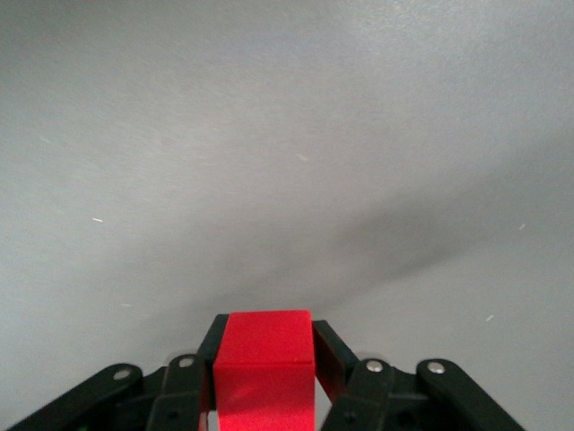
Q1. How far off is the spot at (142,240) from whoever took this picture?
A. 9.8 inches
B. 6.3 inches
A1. A. 9.8 inches

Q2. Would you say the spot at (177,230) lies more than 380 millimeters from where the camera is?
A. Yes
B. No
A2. B. No

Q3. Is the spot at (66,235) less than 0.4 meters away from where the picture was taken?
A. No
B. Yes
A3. B. Yes

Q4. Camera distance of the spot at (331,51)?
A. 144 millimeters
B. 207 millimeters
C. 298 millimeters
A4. B. 207 millimeters

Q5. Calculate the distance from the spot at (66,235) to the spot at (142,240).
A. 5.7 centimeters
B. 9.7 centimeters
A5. A. 5.7 centimeters

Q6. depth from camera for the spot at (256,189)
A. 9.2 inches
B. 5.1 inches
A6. A. 9.2 inches

